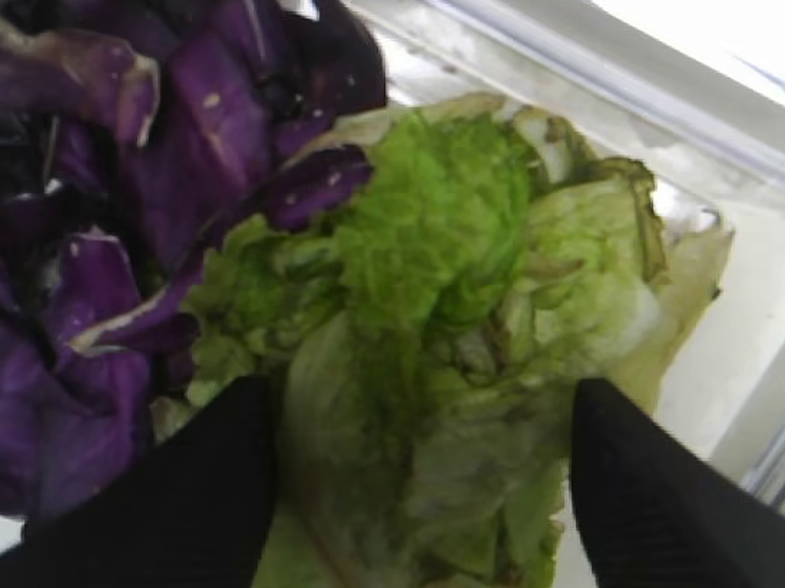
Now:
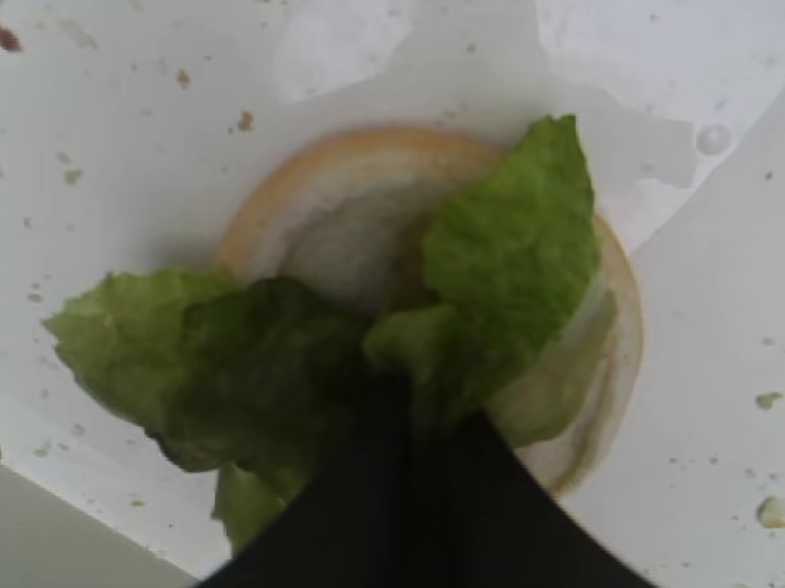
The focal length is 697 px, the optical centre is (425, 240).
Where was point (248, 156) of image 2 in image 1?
out of view
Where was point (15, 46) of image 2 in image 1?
out of view
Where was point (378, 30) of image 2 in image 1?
out of view
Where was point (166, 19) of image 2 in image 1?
out of view
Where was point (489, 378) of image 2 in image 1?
moved
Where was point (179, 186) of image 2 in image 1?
out of view
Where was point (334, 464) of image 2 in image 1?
on the gripper
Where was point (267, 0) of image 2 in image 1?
out of view
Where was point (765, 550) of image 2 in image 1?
out of view
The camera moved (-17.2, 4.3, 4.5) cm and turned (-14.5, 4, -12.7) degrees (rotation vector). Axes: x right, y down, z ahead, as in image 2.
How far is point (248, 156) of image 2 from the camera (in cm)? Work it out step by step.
Match in image 1: out of view, so can't triangulate
Depth ≈ 13.9 cm
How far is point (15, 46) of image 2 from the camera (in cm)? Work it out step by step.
Match in image 1: out of view, so can't triangulate
Depth ≈ 13.3 cm
